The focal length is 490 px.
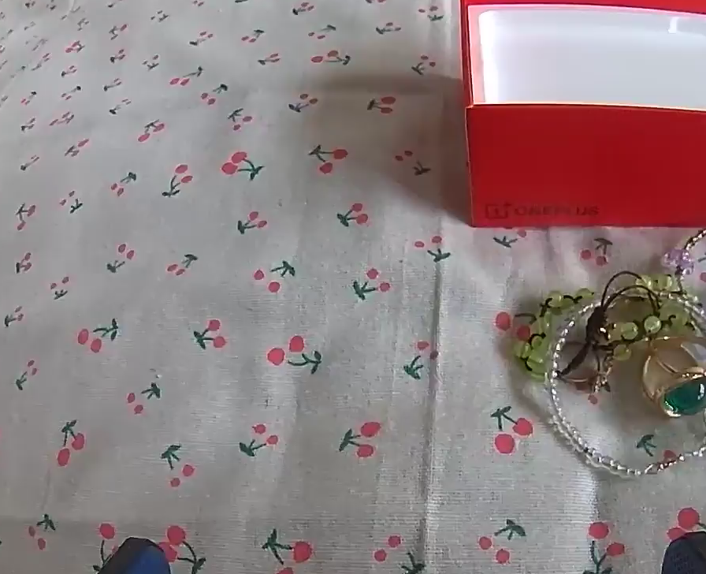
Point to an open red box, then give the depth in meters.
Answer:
[686,170], 0.173 meters

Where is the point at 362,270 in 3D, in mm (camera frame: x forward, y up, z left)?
(207, 6, -3)

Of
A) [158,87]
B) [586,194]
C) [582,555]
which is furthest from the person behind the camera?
[158,87]

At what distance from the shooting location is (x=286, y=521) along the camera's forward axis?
0.166 m

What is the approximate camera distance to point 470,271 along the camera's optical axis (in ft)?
0.661

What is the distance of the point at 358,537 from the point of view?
15.8 centimetres

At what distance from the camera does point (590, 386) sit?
0.175 meters

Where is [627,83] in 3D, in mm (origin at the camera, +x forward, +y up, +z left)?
(197, 81, -102)

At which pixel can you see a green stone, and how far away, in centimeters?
[681, 388], 15.7 centimeters

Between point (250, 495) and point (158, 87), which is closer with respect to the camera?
point (250, 495)

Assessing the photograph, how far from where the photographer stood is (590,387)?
0.574 feet

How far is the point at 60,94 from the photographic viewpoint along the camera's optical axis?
32.4 cm

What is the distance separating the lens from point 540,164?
7.26 inches

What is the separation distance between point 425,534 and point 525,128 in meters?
0.127

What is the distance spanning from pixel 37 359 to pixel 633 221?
9.66 inches

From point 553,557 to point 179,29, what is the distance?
13.28 inches

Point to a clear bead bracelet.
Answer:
(639,454)

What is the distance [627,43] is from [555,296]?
0.383 ft

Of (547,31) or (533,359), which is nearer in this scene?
(533,359)

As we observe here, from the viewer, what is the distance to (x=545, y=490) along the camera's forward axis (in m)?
0.156
